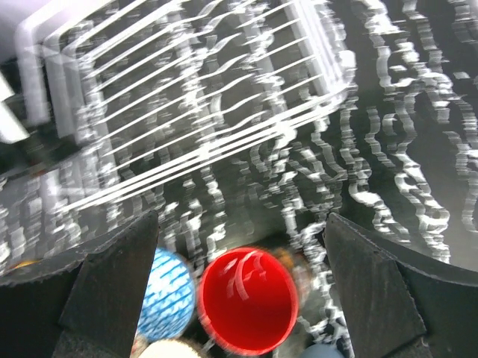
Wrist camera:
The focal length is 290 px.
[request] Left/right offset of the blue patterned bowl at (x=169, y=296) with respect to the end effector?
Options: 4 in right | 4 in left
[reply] 4 in left
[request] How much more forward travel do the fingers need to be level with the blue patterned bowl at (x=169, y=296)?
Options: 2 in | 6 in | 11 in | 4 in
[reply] 2 in
